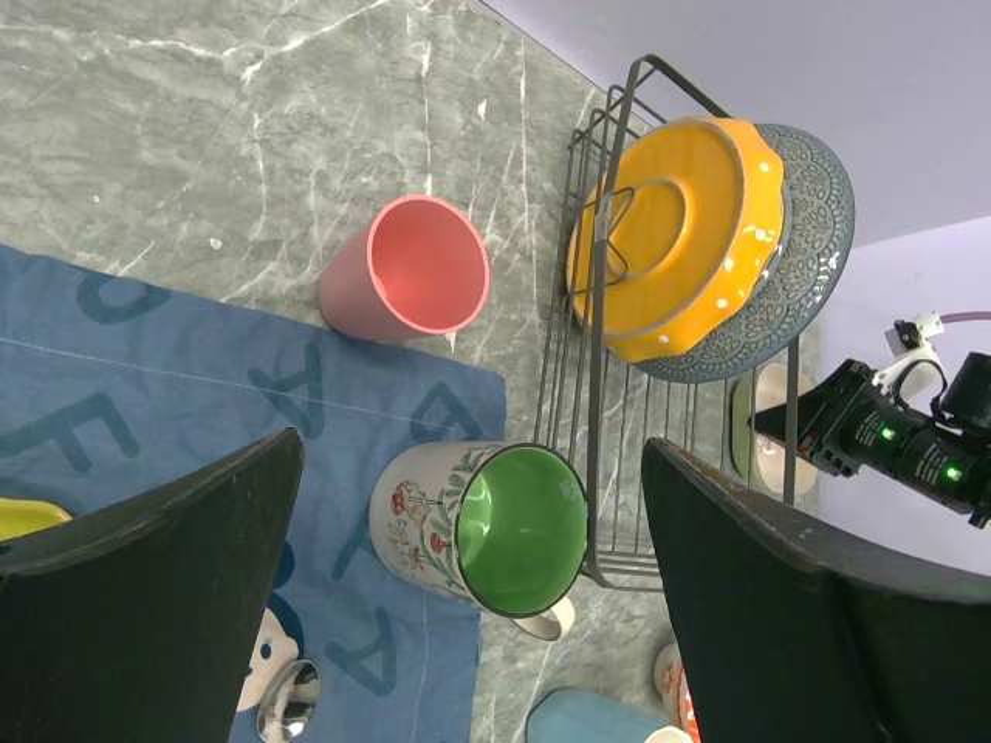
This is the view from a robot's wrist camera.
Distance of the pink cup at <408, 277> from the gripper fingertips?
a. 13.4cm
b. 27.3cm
b. 27.3cm
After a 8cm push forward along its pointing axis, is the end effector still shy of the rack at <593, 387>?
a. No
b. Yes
b. Yes
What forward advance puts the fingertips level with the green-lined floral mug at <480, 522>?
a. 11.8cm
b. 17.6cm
a. 11.8cm
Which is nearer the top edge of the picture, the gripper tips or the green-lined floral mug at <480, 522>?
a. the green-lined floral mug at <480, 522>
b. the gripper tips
b. the gripper tips
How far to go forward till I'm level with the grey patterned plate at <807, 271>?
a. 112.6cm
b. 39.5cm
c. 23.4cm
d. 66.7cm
c. 23.4cm
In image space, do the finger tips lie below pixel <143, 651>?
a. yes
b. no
b. no
